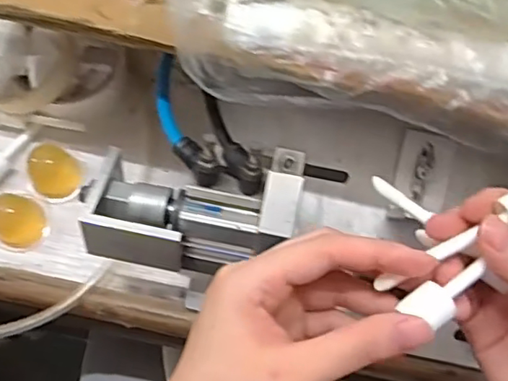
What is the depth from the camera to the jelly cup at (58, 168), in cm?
42.4
